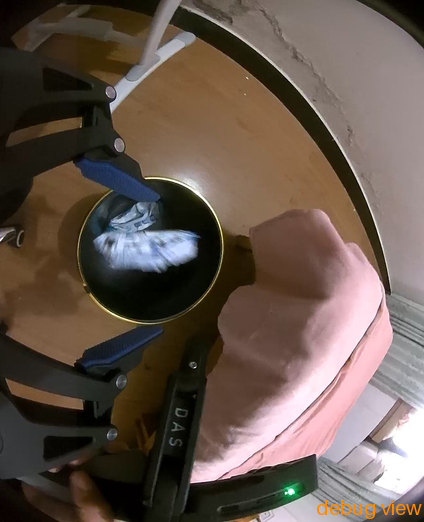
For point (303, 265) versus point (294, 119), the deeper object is point (294, 119).
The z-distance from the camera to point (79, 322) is 18 inches.
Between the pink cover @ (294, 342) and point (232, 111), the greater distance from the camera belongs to point (232, 111).
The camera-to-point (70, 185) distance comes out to 14 inches.
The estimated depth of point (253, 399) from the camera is 10 inches.
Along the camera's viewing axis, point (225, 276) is 24 inches out.
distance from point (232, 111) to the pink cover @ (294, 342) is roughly 24 inches
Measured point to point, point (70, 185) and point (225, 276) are 20 inches apart.
